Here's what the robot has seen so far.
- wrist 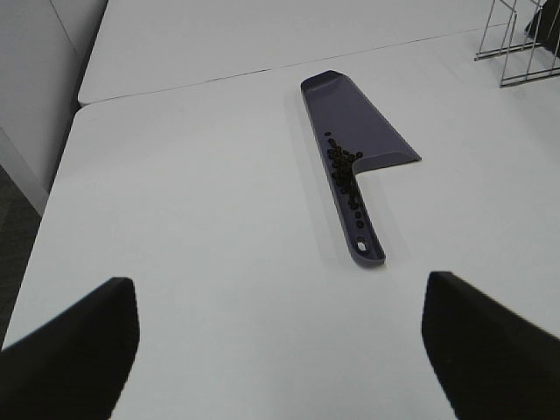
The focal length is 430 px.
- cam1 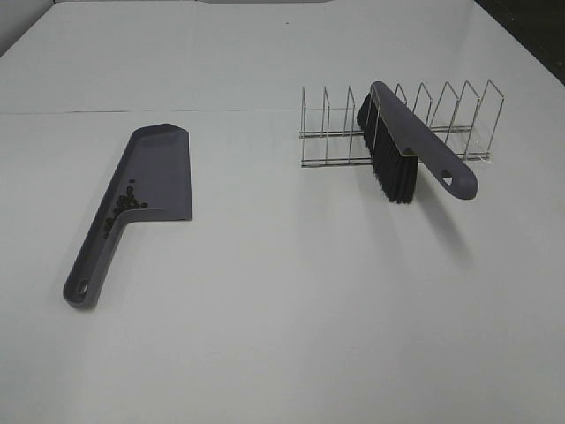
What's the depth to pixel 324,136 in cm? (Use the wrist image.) 58.4 centimeters
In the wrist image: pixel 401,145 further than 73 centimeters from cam no
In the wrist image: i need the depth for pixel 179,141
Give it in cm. 61.5 centimeters
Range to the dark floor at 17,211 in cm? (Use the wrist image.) 153.2 centimeters
